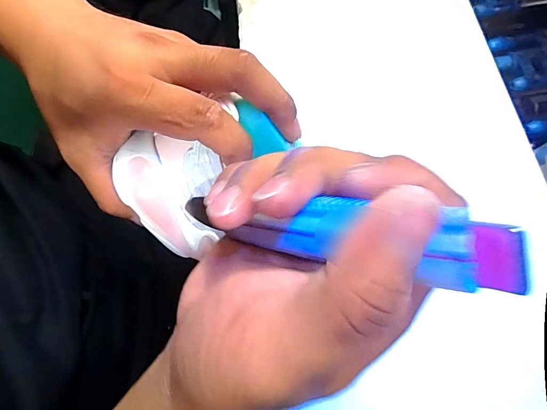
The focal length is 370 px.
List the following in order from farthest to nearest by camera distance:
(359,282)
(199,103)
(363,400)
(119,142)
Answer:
(363,400)
(119,142)
(199,103)
(359,282)

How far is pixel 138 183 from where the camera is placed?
0.733 feet

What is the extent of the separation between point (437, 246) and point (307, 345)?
44 mm

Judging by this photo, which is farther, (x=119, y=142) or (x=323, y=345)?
(x=119, y=142)

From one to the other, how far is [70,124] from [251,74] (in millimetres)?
104

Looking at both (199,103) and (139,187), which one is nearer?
(199,103)

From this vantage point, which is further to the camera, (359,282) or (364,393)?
(364,393)

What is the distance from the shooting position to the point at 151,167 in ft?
0.725

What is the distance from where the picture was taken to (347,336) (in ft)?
0.297

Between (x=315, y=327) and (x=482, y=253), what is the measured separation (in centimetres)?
4.7

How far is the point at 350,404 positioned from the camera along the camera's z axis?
1.017 feet

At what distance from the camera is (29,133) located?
1.309 ft

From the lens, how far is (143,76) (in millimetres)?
187

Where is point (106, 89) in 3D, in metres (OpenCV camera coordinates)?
(-0.082, -0.057, 0.183)

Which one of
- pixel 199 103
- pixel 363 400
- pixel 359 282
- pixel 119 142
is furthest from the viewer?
pixel 363 400

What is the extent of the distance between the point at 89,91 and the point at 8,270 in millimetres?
160

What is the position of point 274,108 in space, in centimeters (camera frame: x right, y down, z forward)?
(0.1, -5.3, 20.5)

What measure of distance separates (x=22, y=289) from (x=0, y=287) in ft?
0.063

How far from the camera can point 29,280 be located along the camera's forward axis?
27.9cm

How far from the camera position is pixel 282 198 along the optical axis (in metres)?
0.129

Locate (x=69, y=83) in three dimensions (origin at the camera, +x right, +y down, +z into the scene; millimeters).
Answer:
(-106, -63, 194)

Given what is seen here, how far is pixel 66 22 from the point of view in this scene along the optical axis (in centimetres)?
20.8

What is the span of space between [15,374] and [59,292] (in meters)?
0.071
